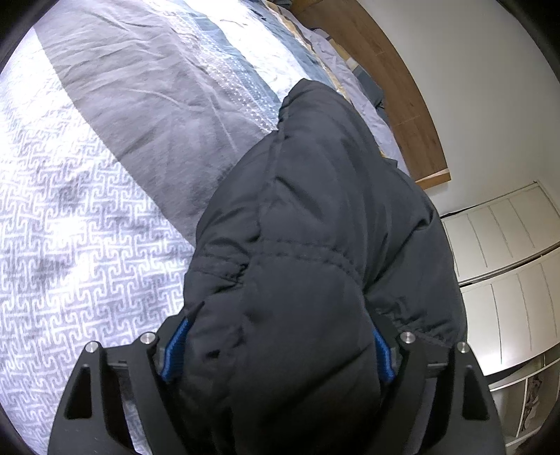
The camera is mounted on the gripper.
Q: For this image, determine the depth of the wooden headboard at (403, 88). Report lengths in inches.
A: The wooden headboard at (403, 88) sits about 43 in away.
Q: For this image, determine the depth of the spot at (142, 375). Report lengths in inches.
A: The spot at (142, 375) sits about 2 in away.
Q: For this image, determine the depth of the spot at (407, 95). Report lengths in inches.
A: The spot at (407, 95) sits about 44 in away.
Q: For this image, determine the depth of the spot at (392, 101). Report lengths in inches.
A: The spot at (392, 101) sits about 48 in away.
